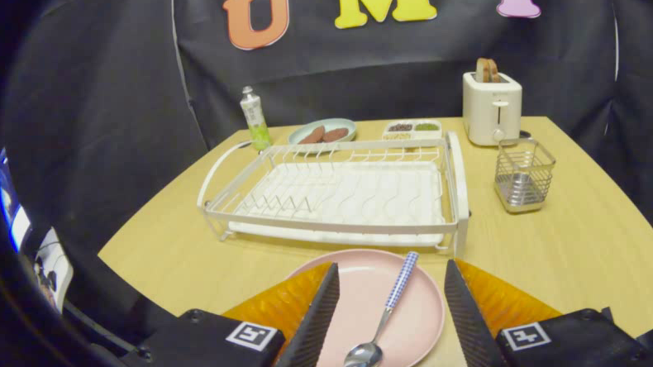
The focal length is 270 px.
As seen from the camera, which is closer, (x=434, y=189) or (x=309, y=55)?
(x=434, y=189)

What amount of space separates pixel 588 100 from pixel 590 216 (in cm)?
69.3

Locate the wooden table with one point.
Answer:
(587, 246)

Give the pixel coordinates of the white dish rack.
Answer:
(339, 193)

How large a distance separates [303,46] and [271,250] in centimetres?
78.5

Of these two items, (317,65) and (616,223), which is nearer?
(616,223)

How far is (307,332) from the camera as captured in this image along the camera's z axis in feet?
0.289

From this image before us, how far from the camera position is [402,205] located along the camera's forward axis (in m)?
0.423

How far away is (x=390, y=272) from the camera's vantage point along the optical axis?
0.316 metres

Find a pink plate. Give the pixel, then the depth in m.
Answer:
[372,308], 0.274 m

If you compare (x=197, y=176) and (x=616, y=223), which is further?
(x=197, y=176)

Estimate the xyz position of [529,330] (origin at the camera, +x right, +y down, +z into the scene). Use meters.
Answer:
(0.059, 0.058, 0.054)

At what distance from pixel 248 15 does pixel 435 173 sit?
94.3 cm

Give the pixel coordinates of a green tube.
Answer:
[255, 118]

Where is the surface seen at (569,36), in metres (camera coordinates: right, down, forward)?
(0.762, -0.561, 0.456)

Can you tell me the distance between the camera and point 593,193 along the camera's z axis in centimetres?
29.2

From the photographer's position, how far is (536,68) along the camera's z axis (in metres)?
0.586

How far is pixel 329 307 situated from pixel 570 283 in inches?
11.70

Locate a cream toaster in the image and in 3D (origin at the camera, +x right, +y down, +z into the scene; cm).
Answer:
(491, 106), at (34.3, -18.9, 46.5)

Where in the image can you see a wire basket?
[523, 176]

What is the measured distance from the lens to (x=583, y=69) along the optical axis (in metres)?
0.494

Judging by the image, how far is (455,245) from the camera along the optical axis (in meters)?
0.296

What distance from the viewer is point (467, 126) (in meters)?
0.588
